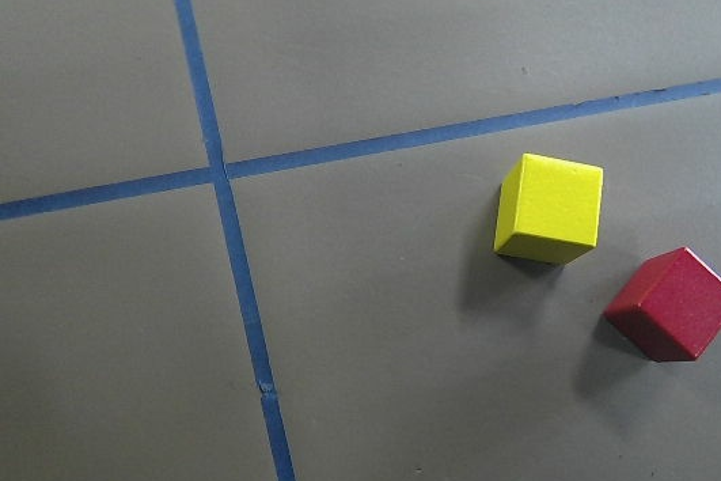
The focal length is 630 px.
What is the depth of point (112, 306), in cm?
36.6
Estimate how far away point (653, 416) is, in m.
0.410
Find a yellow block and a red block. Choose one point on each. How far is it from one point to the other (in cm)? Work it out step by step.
Yellow block: pixel (550, 207), depth ≈ 36.1 cm
Red block: pixel (675, 305), depth ≈ 36.6 cm
Difference in the image plane ≈ 9.2 cm
Depth difference = 36.6 - 36.1 = 0.5 cm
Distance = sqrt(difference in the image plane^2 + depth difference^2) = sqrt(9.2^2 + 0.5^2) = 9.2 cm
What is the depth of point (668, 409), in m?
0.411
